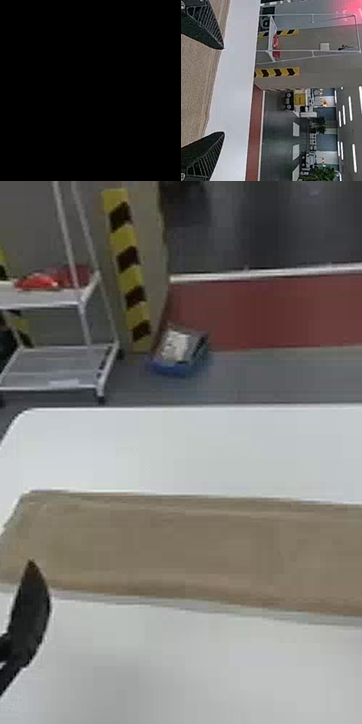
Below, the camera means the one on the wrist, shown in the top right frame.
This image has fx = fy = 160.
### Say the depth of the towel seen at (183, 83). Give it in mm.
326 millimeters

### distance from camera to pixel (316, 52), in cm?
223.2 centimeters

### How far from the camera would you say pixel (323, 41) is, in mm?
2251 millimeters

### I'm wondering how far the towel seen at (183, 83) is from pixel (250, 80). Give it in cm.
32.5 centimeters

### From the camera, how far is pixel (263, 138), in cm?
319.2 centimeters

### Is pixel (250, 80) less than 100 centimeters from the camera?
yes

